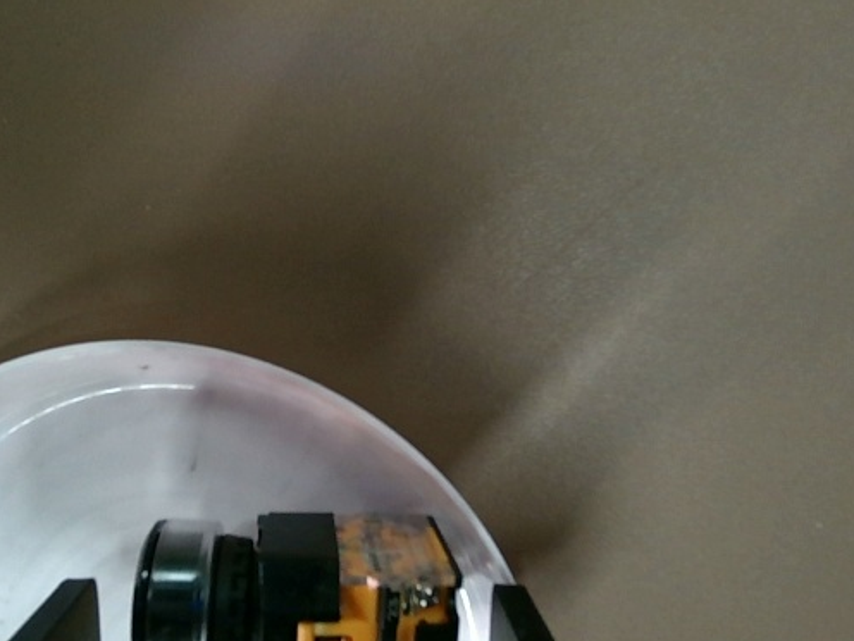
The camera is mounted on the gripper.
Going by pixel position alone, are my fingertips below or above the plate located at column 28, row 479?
below
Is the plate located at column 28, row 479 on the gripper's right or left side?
left
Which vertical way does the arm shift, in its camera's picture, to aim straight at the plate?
up
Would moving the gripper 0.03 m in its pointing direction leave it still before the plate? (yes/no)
no
